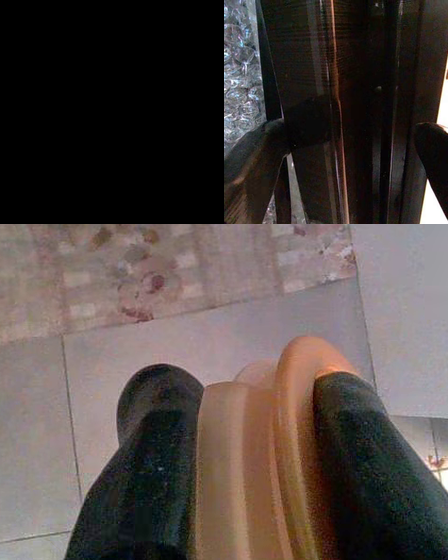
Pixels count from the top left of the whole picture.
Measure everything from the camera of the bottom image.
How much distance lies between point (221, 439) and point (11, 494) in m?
0.664

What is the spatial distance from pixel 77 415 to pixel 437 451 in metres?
0.578

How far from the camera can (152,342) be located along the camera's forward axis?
0.664 m

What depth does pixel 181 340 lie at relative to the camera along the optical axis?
0.667m

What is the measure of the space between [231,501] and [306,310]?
2.133 feet

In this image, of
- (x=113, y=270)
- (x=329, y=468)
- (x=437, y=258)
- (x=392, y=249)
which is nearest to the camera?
(x=329, y=468)

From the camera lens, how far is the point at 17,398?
647mm

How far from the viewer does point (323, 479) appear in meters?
0.069

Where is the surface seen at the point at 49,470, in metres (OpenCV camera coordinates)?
(-0.260, 0.116, 0.651)

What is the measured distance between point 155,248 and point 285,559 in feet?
2.158

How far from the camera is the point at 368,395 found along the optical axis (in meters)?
0.075

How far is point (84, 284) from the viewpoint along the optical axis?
653 millimetres

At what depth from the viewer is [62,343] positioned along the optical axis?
2.142ft

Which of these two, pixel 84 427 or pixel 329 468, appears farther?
pixel 84 427

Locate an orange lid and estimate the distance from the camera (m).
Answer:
(283, 476), 0.069 m

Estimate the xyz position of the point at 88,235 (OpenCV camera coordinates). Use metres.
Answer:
(-0.207, -0.239, 0.653)

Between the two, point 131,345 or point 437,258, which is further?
point 131,345

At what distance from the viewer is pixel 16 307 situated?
64.6cm
